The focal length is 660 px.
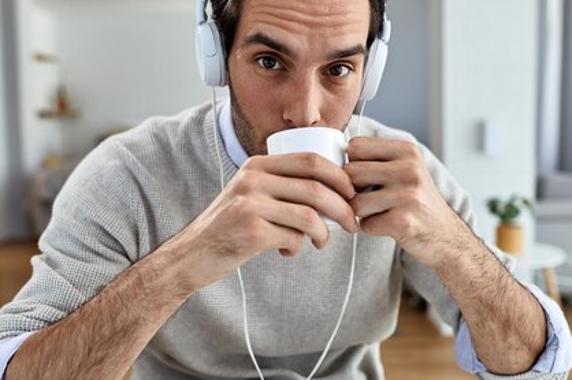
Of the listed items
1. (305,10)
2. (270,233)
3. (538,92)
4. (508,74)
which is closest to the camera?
(270,233)

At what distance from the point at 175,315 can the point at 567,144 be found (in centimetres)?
449

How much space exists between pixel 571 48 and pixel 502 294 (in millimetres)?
4350

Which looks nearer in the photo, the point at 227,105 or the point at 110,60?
the point at 227,105

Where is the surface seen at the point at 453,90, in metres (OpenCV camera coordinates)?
(0.82, -0.49, 3.23)

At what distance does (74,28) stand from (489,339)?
737cm

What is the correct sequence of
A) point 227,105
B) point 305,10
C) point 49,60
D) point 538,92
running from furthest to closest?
1. point 49,60
2. point 538,92
3. point 227,105
4. point 305,10

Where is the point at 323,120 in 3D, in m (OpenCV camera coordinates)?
(0.05, -0.10, 0.94)

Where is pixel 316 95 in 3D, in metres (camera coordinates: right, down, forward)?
(0.04, -0.13, 0.90)

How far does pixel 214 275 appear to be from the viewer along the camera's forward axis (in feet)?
2.46

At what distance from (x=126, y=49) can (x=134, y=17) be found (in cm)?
38

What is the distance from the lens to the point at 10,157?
6.41 m

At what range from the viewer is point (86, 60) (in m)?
7.48

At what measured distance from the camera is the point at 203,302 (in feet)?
3.33

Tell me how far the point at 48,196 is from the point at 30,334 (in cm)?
502

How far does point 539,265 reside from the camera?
120 inches

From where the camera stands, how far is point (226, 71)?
1.00 metres

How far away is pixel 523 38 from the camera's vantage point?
3212mm

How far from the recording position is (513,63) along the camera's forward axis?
3234mm

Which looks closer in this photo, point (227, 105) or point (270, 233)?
point (270, 233)

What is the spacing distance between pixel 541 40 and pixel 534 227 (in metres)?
2.34

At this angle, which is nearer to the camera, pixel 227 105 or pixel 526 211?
pixel 227 105

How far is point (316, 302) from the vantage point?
3.47ft
